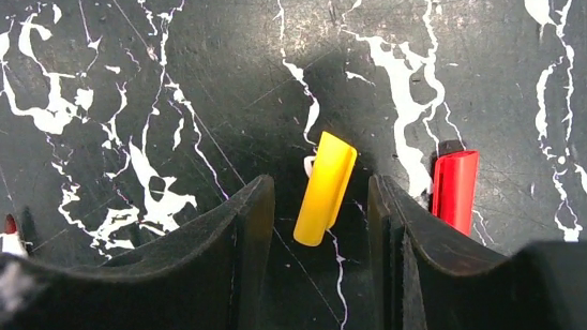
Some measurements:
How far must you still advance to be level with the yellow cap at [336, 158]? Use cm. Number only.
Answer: 0.7
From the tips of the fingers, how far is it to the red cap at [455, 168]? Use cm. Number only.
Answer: 4.9
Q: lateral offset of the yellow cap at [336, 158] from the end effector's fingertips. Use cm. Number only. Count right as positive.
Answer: 0.6
